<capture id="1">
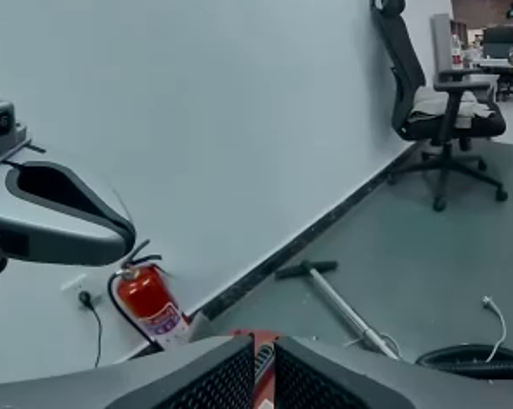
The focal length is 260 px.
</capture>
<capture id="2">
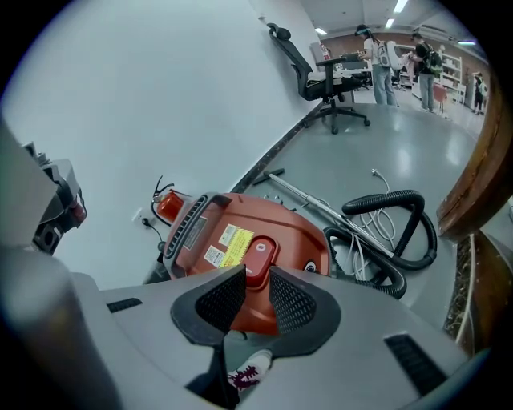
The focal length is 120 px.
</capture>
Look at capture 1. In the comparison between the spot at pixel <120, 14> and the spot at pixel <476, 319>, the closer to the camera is the spot at pixel <120, 14>.
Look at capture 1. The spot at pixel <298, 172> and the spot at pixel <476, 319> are 85.8 cm apart.
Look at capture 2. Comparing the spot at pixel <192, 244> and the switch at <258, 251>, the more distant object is the spot at pixel <192, 244>.
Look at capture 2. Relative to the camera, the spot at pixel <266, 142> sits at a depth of 93.7 cm.
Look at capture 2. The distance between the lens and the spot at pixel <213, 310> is 6.6 cm.
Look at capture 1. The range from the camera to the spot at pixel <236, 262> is 100.6 cm.
